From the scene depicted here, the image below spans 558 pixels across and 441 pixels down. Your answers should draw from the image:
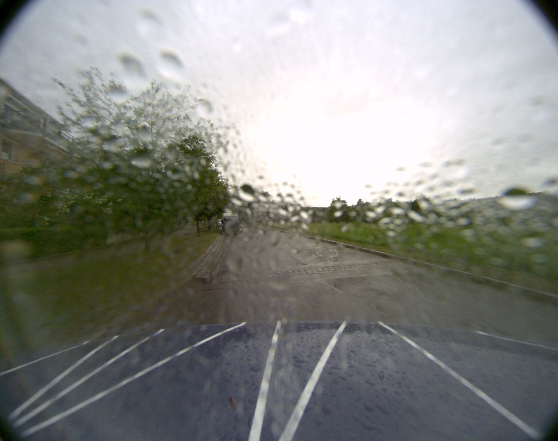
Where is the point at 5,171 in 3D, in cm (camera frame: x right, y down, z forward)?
(-1588, -296, 1132)

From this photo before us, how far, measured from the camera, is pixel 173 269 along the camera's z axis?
5.87 metres

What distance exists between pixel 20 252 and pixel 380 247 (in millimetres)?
13797

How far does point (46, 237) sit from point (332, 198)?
47248 mm

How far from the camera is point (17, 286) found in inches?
158

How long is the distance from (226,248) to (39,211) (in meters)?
9.11

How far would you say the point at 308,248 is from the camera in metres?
10.2

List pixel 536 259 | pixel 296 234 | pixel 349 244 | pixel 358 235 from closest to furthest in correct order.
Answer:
pixel 536 259 < pixel 349 244 < pixel 358 235 < pixel 296 234

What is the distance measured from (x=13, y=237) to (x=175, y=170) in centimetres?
609

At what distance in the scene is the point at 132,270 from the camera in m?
5.54

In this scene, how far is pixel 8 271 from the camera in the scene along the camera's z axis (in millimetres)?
6102

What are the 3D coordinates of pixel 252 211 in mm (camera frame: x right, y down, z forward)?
(-5609, -2367, 40447)

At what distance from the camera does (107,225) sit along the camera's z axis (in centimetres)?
1042

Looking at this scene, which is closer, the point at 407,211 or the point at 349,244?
the point at 349,244

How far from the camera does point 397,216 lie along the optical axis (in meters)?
43.9

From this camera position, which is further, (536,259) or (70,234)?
(70,234)

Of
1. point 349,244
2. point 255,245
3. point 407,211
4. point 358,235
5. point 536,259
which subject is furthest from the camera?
point 407,211

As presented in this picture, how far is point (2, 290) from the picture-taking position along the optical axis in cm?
383

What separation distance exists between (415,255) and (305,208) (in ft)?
127

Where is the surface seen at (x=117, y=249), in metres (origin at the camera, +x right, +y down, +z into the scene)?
(-8.34, 1.40, 10.04)

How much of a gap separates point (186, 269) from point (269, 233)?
15547 mm

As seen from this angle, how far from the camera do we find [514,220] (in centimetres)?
5302

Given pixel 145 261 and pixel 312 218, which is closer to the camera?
pixel 145 261
